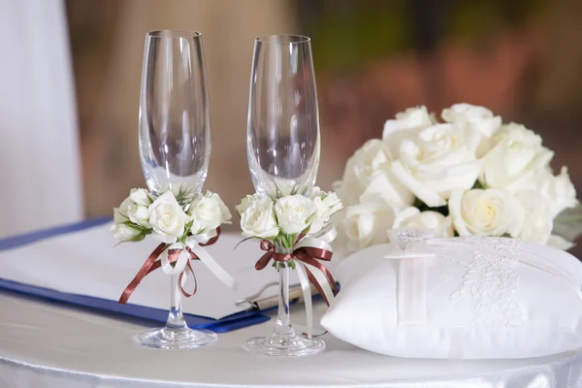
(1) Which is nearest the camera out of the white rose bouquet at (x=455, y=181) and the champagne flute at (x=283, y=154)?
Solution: champagne flute
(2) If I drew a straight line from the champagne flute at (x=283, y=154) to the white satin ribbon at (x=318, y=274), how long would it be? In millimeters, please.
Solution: 110
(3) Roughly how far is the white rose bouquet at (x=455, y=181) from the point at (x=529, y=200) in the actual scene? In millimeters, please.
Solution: 75
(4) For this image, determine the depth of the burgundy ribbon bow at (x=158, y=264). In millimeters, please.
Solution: 1063
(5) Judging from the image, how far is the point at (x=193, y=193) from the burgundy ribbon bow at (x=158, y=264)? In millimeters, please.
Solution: 64
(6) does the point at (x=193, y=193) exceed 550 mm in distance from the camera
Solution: Yes
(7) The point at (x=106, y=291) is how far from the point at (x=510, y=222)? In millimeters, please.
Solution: 357
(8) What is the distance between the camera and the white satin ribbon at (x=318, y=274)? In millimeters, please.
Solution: 1058
